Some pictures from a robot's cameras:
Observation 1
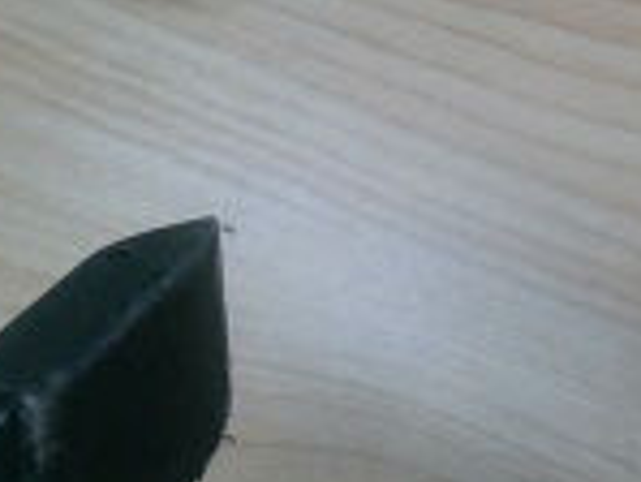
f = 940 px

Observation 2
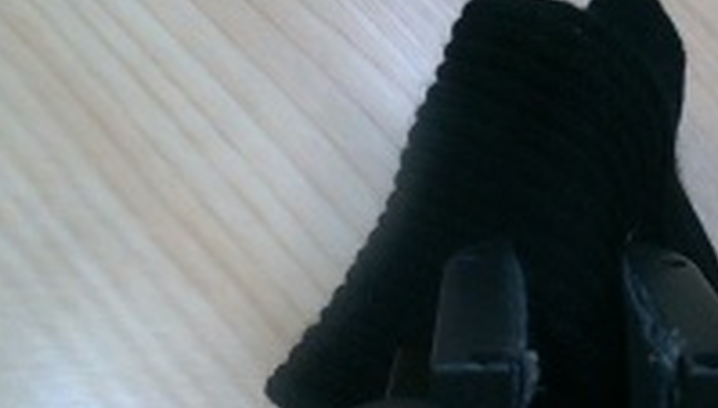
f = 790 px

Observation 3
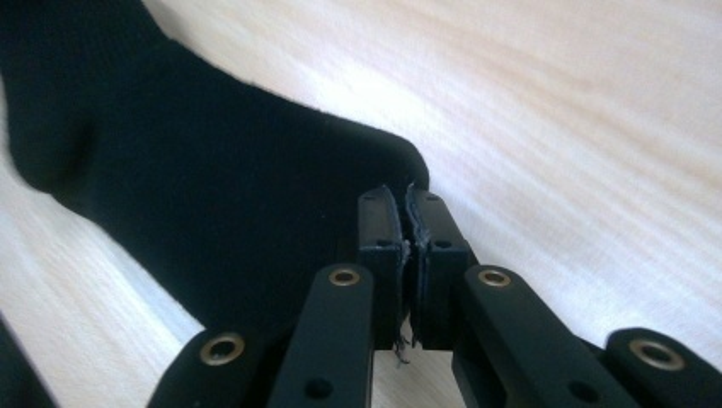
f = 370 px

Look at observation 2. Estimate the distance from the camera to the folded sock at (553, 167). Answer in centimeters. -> 9.7
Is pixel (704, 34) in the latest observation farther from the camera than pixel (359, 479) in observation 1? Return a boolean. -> True
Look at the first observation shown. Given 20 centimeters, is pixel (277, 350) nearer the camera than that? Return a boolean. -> True
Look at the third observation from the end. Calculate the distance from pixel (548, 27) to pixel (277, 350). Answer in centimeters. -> 7.9
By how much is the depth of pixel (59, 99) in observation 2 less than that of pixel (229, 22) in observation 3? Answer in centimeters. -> 5.7
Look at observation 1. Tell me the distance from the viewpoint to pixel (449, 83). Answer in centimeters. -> 16.8
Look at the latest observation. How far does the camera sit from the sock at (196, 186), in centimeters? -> 15.6
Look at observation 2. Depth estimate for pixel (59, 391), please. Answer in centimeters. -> 14.3
